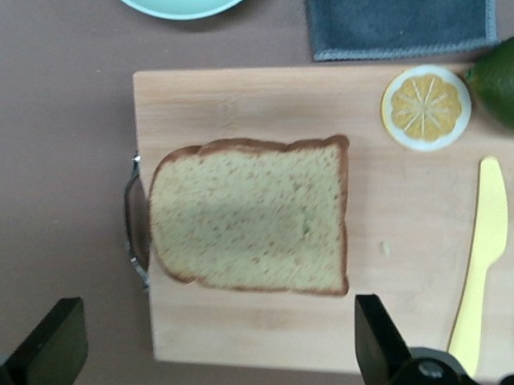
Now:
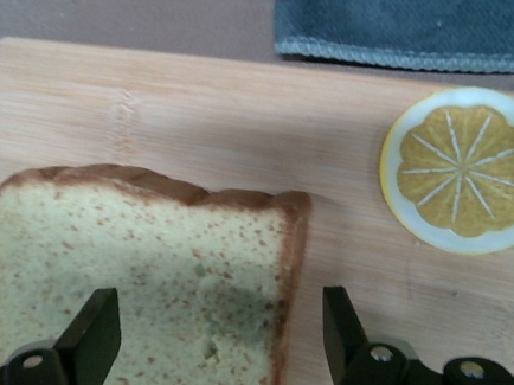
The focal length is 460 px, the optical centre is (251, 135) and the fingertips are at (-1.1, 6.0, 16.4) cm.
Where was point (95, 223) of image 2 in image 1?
[228, 173]
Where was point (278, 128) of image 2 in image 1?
[323, 101]
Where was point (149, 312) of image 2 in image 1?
[268, 216]
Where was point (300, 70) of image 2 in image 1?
[330, 68]
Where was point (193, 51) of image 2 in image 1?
[263, 64]
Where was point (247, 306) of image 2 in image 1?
[324, 199]
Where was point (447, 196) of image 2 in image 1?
[418, 123]
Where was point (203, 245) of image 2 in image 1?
[295, 172]
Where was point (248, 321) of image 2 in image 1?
[325, 207]
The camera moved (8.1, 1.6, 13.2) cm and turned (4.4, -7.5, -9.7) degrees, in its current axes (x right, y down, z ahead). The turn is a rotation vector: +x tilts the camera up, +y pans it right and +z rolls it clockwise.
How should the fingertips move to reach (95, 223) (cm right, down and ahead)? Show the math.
Same point in image 1: (228, 173)
Lens distortion: small
With the camera's turn undone = (228, 173) rotated by (-4.4, 7.5, 9.7) degrees = (279, 209)
Shift in x = 279 - 95 = 184 px
Pixels from centre = 279 - 251 = 28 px
Depth = (focal length * move right - pixels from centre * move ahead) / shift = (460 * 8.1 - 28 * 13.2) / 184 = (3726 - 369.6) / 184 = 3356.4 / 184 = 18.2 cm
Right of the camera = (x - centre x) * depth / focal length = (95 - 251) * 18.2 / 460 = -6.2 cm
Down from the camera = (y - centre y) * depth / focal length = (223 - 135) * 18.2 / 460 = 3.5 cm
From the fingertips = (right, down, depth) - fingertips = (-6.2, 3.5, 18.2) - (-1.1, 6.0, 16.4) = (-5.1, -2.5, 1.8) cm
Is that point where the fingertips would close? no
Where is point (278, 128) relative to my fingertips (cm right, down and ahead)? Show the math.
Same point in image 1: (323, 101)
Lens distortion: small
With the camera's turn undone = (323, 101) rotated by (-4.4, 7.5, 9.7) degrees = (388, 154)
Shift in x = 388 - 278 = 110 px
Pixels from centre = 388 - 251 = 137 px
Depth = (focal length * move right - pixels from centre * move ahead) / shift = (460 * 8.1 - 137 * 13.2) / 110 = (3726 - 1808.4) / 110 = 1917.6 / 110 = 17.4 cm
Right of the camera = (x - centre x) * depth / focal length = (278 - 251) * 17.4 / 460 = 1.0 cm
Down from the camera = (y - centre y) * depth / focal length = (128 - 135) * 17.4 / 460 = -0.3 cm
From the fingertips = (right, down, depth) - fingertips = (1.0, -0.3, 17.4) - (-1.1, 6.0, 16.4) = (2.1, -6.3, 1.0) cm
Is that point where the fingertips would close? no
